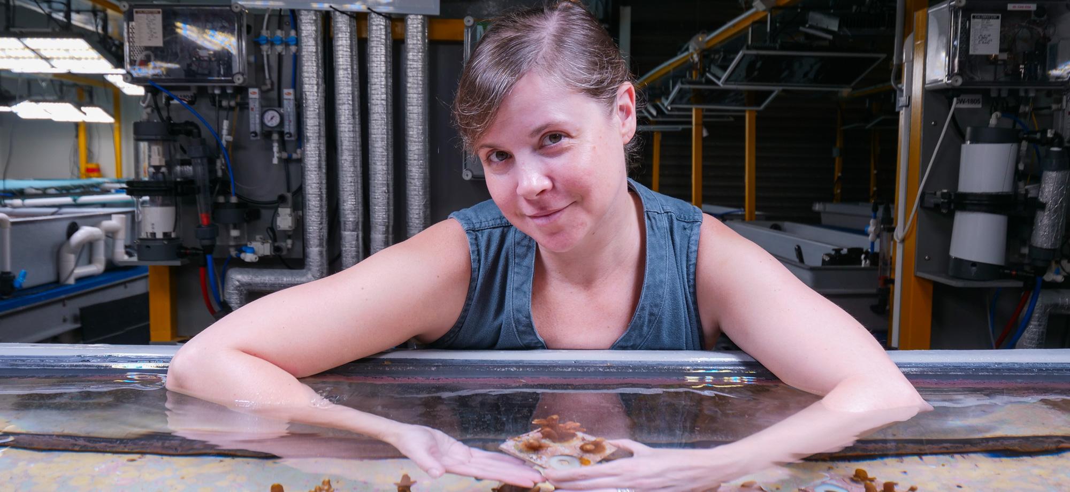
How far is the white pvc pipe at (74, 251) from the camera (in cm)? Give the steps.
Endpoints: (82, 226), (82, 277)
Actual size ≈ 30.2 cm
Apparent size = 277 − 226 = 51 px
Focal length ≈ 680 px
Depth = focal length × actual size ÷ apparent size = 680 × 30.2 ÷ 51 = 402.7 cm
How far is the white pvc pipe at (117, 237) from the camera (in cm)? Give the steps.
Endpoints: (113, 214), (118, 264)
Actual size ≈ 34.3 cm
Apparent size = √((118 − 113)² + (264 − 214)²) = 50 px
Depth = focal length × actual size ÷ apparent size = 680 × 34.3 ÷ 50 = 466.5 cm
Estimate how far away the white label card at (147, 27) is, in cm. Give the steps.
Endpoints: (148, 8), (148, 46)
Actual size ≈ 16.9 cm
Apparent size = 46 − 8 = 38 px
Depth = focal length × actual size ÷ apparent size = 680 × 16.9 ÷ 38 = 302.4 cm
